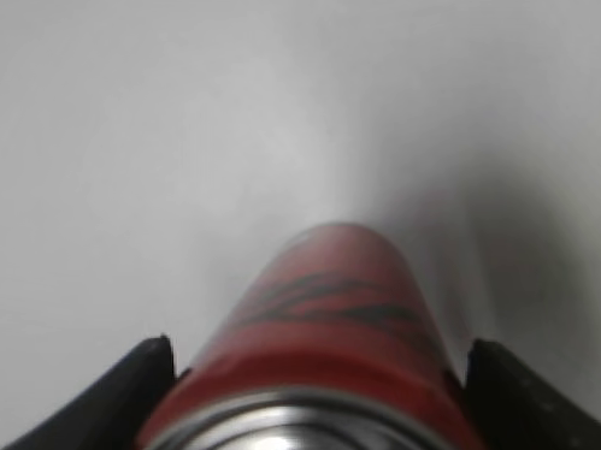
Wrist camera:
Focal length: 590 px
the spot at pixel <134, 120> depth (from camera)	21.7 centimetres.
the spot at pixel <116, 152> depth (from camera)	21.9 centimetres.
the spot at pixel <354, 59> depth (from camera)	20.9 centimetres.
